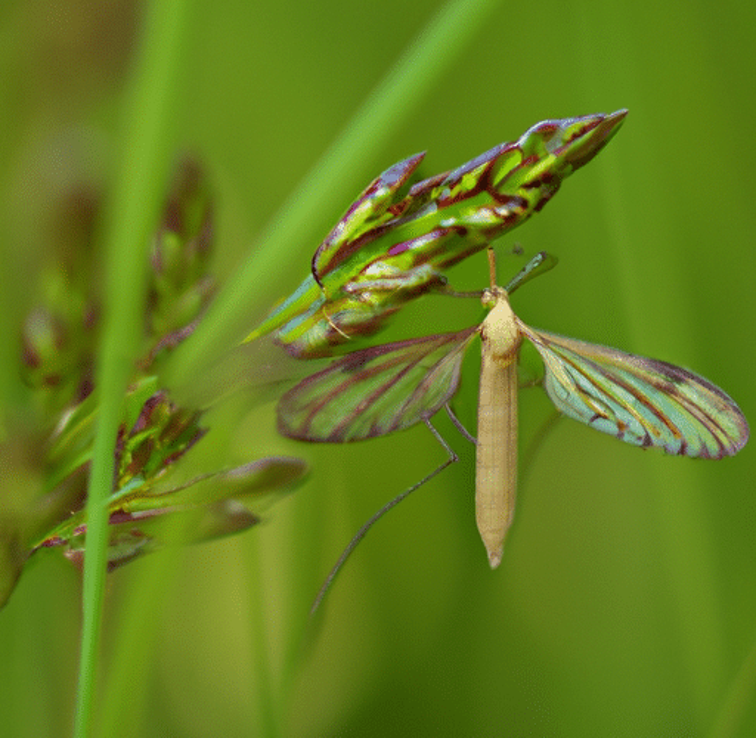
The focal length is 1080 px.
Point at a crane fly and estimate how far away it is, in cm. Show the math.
Location: (566, 381)
Edge pixels: (282, 399), (734, 403)
Size in the image = √((734 − 282)² + (403 − 399)²) = 452 px
Actual size ≈ 3.6 cm
Depth = focal length × actual size / size in the image = 1080 × 3.6 / 452 = 8.6 cm
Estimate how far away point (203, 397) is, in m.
0.077
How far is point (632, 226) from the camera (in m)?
0.111
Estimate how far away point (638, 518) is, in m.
0.114
